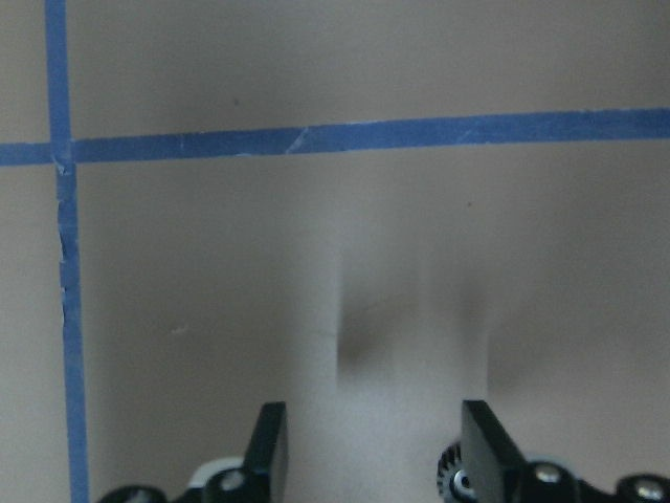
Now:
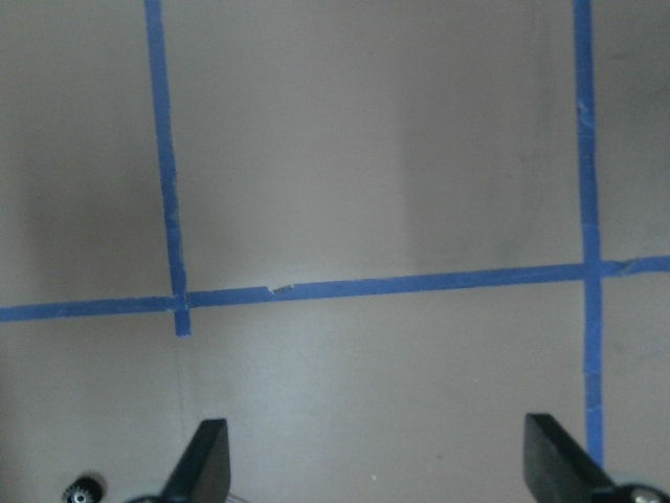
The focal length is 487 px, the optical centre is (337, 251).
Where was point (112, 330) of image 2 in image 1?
[559, 174]
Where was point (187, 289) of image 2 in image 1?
out of view
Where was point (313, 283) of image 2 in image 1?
out of view
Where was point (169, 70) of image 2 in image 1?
out of view
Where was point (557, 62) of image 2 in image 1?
out of view
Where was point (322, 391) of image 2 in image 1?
out of view
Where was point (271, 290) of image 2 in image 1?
out of view
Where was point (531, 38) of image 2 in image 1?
out of view
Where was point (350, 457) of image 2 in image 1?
out of view
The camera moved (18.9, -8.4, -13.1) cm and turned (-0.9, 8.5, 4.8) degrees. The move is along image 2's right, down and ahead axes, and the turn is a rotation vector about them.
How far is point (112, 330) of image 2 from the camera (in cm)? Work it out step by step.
In image 1: (559, 174)
Lens distortion: small
Without the rotation = (559, 174) rotated by (0.9, -8.5, -4.8) degrees = (470, 156)
Parallax in x = 470 − 112 = 358 px
Pixels from centre = 470 − 337 = 133 px
Depth = (focal length × move right − pixels from centre × move ahead) ÷ parallax = (487 × 18.9 − 133 × (-13.1)) ÷ 358 = (9204.3 − (-1742.3)) ÷ 358 = 10946.6 ÷ 358 = 30.6 cm
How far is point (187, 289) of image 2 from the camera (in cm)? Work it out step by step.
In image 1: out of view, so can't triangulate
Depth ≈ 30.0 cm
